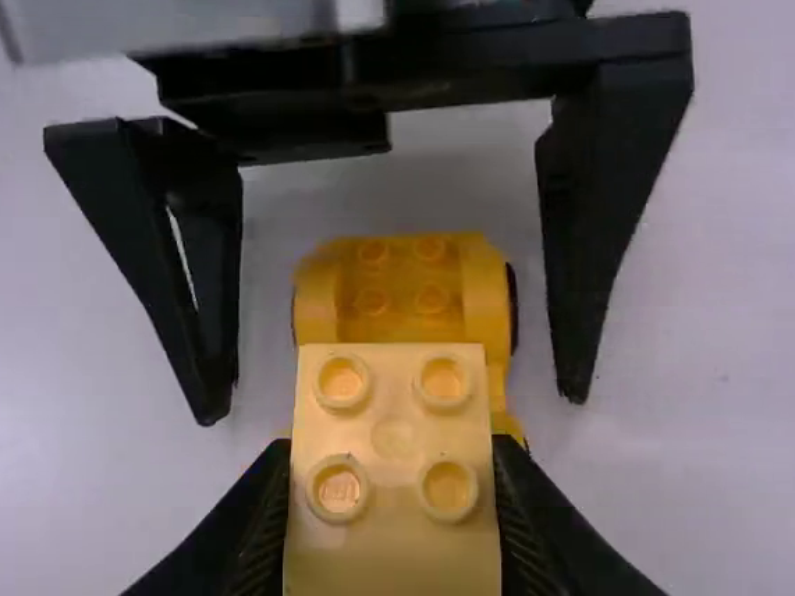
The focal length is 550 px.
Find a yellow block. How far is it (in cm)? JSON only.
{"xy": [391, 502], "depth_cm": 8.0}
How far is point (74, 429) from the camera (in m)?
0.165
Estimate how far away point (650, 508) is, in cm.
13.9
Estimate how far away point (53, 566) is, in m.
0.147
